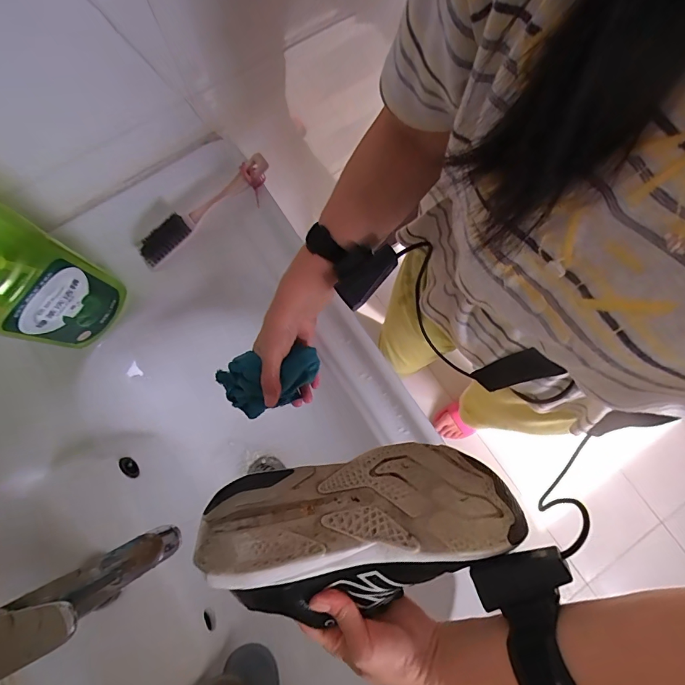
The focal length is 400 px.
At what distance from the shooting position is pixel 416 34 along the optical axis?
0.262 m

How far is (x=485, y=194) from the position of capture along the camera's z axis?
0.227 metres

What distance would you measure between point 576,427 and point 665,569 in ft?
4.104

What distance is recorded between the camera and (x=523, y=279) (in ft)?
0.780

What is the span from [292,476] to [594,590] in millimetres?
1365

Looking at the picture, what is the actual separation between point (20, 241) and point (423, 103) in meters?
0.402

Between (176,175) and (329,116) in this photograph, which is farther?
(329,116)

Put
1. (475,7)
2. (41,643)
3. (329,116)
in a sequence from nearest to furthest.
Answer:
(475,7) < (41,643) < (329,116)

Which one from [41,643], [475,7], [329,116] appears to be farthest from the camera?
[329,116]

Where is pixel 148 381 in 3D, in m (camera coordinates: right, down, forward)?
(-0.280, 0.056, 0.583)

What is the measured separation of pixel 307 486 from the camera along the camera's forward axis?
34.1cm

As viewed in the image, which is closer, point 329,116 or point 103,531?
point 103,531

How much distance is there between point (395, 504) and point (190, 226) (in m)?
0.439

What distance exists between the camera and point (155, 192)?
546 millimetres

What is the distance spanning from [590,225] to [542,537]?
1373 millimetres

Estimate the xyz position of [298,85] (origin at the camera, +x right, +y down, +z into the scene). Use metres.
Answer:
(-0.064, -0.376, 0.592)

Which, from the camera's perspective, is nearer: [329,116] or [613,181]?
[613,181]

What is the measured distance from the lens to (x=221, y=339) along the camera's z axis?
2.029 ft

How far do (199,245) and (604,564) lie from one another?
4.932 feet

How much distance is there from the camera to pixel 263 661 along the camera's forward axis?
1.537 ft

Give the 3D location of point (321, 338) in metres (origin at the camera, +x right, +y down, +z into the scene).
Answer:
(-0.027, -0.005, 0.521)

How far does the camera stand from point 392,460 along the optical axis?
35.9cm

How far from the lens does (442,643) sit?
319 mm
